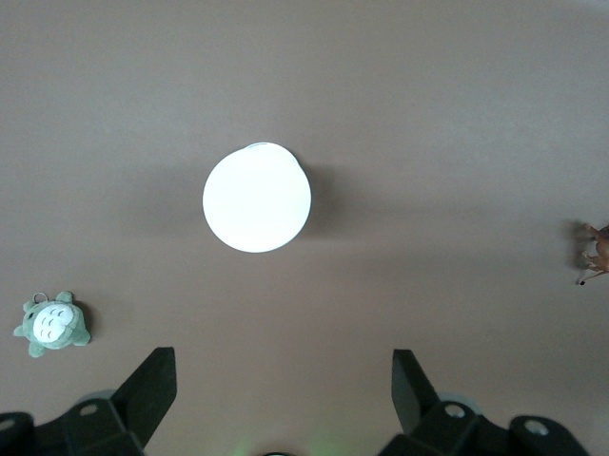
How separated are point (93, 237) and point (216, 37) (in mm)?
388

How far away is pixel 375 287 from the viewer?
65.4 cm

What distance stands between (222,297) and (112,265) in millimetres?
196

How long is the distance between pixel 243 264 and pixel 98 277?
0.253 meters

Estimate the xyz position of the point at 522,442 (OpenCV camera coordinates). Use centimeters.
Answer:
(5.3, 5.2, 9.1)

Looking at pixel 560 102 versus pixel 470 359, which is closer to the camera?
pixel 560 102

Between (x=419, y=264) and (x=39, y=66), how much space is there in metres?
0.694

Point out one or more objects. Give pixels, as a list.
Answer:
- lion (603, 244)

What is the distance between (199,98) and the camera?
58.7 cm

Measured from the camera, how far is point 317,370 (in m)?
0.681

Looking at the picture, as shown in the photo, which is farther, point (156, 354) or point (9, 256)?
point (9, 256)

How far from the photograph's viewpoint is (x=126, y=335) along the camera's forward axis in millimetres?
661

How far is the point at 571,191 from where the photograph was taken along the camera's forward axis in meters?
0.632

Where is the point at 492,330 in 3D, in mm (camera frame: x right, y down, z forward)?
(341, 181, 675)

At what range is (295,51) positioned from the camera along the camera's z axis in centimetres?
57.8

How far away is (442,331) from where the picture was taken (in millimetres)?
672

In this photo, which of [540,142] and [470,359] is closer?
[540,142]

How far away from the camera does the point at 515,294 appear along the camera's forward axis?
66.4cm
